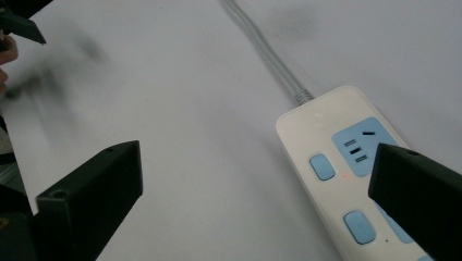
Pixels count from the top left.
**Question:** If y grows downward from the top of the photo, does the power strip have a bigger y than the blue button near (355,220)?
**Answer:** No

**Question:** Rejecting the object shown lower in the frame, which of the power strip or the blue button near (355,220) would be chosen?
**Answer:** The power strip

